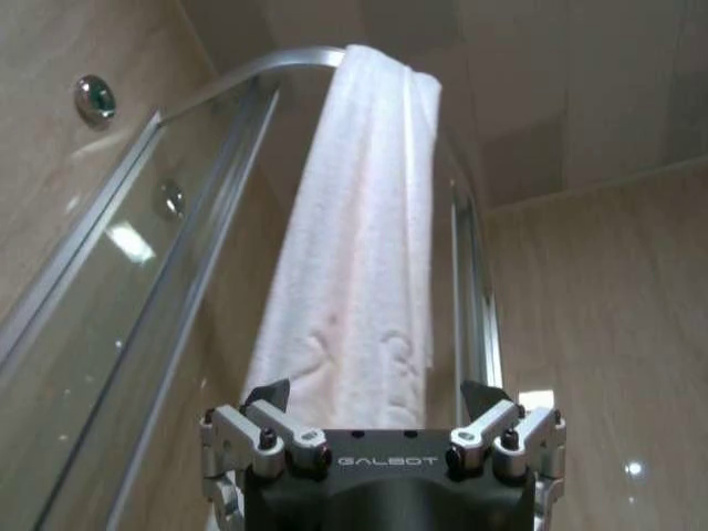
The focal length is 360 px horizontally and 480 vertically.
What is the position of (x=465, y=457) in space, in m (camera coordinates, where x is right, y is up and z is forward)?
(0.034, -0.045, 0.116)

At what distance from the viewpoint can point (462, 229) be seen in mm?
1007

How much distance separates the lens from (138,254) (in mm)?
942

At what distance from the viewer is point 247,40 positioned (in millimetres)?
1256

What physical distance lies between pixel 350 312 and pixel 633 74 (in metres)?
1.217

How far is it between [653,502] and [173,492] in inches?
49.42

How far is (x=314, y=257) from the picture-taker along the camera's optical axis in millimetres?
487

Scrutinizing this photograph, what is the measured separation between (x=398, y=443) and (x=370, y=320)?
0.349 metres

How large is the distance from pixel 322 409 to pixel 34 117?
882 mm

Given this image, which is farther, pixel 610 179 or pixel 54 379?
pixel 610 179

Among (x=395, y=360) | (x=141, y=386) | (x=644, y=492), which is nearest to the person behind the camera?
(x=395, y=360)

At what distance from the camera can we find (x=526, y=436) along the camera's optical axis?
0.131 meters

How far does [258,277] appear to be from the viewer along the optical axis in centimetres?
143.7

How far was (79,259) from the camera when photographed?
31.81 inches

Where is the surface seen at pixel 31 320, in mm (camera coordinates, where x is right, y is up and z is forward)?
(-651, -71, 716)

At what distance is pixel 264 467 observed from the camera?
4.67 inches

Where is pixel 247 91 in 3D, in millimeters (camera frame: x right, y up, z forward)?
(-276, 338, 897)

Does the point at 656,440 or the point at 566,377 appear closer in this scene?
the point at 656,440

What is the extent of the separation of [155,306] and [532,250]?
4.150ft

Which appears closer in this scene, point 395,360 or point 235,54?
point 395,360

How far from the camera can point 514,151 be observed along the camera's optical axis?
134.8 centimetres

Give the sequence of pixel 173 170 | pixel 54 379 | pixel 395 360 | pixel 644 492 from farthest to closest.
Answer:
pixel 173 170
pixel 644 492
pixel 54 379
pixel 395 360

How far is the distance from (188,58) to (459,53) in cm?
91.9
